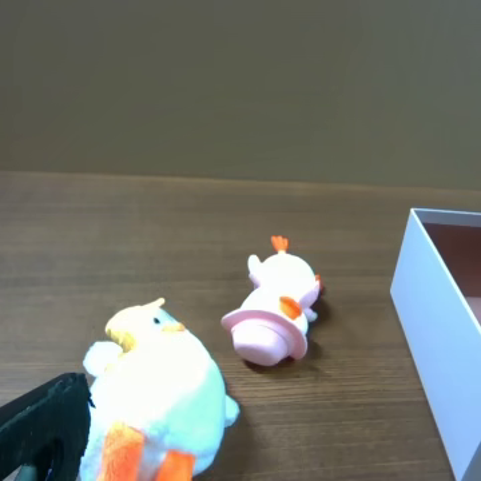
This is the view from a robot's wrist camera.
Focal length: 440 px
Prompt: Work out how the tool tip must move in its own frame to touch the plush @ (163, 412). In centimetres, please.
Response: left 6.6, then down 9.4, then forward 8.1

